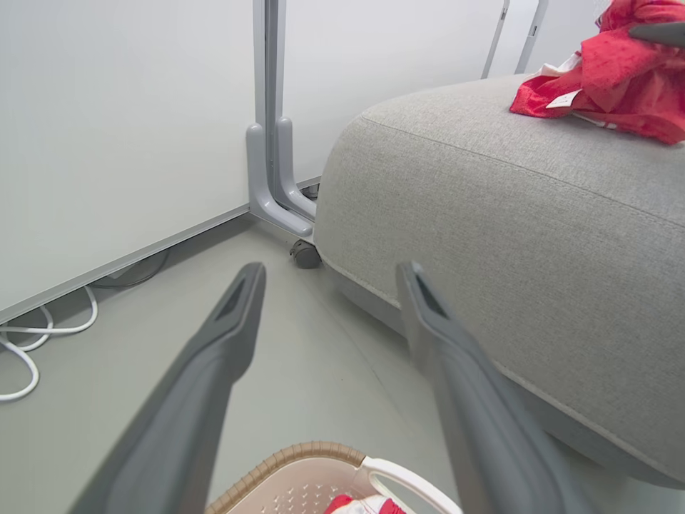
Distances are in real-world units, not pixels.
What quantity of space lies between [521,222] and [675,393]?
19.6cm

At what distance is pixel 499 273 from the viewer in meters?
0.360

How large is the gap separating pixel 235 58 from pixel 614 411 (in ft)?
2.274

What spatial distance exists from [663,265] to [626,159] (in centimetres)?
11.0

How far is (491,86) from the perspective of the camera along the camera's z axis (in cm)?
51.8

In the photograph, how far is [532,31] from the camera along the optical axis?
123.7 centimetres

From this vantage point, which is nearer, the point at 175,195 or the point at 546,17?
the point at 175,195

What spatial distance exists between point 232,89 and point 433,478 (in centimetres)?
65.3

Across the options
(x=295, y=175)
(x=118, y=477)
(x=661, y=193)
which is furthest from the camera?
(x=295, y=175)

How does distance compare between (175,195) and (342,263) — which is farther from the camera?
(175,195)

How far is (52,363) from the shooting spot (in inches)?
19.29

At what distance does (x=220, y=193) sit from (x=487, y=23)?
1183 millimetres

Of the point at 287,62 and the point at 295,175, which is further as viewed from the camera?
the point at 295,175

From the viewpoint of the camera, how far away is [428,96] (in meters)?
0.466

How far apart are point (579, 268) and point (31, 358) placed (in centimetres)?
70.0

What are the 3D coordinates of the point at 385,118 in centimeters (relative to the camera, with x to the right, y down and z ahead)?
(5.5, -17.5, 43.2)

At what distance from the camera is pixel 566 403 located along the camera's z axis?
367mm

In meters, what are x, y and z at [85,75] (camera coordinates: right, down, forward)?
(-0.318, -0.225, 0.410)

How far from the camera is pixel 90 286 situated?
0.607 m

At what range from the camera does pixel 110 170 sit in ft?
1.598

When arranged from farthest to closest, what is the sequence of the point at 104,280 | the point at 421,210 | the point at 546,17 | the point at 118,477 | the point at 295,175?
the point at 546,17 → the point at 295,175 → the point at 104,280 → the point at 421,210 → the point at 118,477

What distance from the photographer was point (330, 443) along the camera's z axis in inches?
11.44

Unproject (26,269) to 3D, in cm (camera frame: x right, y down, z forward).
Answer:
(-42.7, 1.7, 45.4)
